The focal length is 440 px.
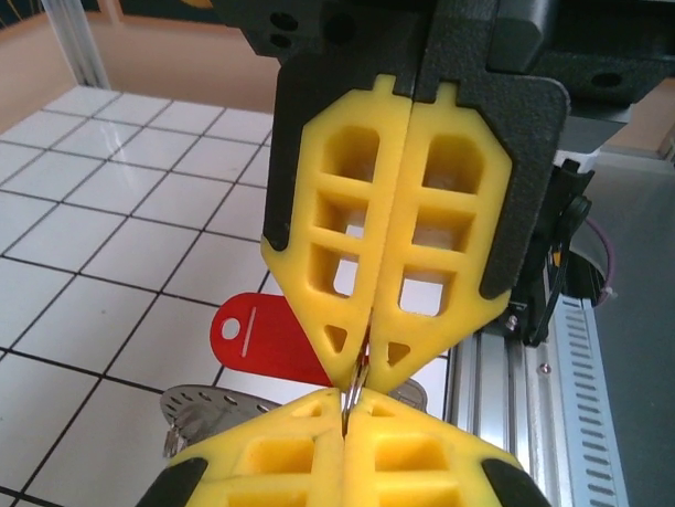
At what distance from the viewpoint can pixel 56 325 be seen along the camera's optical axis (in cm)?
42.1

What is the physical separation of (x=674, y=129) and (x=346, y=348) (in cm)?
75.1

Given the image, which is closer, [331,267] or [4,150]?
[331,267]

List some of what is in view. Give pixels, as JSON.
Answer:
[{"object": "perforated silver band", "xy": [207, 408]}, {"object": "keyring", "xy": [354, 389]}]

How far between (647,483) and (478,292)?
1.212 ft

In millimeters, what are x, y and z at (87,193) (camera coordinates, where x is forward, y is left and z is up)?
(565, 328, 78)

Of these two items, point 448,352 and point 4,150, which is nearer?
point 448,352

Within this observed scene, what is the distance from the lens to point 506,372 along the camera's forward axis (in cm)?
40.1

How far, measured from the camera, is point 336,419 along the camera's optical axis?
0.250 feet

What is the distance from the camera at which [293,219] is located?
0.090 metres

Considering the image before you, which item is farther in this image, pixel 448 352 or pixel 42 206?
pixel 42 206

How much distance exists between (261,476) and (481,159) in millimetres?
64

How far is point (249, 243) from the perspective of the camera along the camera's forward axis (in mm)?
509

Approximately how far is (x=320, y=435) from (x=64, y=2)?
3.050 feet

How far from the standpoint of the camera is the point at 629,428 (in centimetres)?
36.6

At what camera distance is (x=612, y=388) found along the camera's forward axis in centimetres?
39.1

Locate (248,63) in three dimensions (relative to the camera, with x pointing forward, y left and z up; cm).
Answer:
(74.5, 15.3, 32.6)

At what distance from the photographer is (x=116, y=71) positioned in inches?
32.39
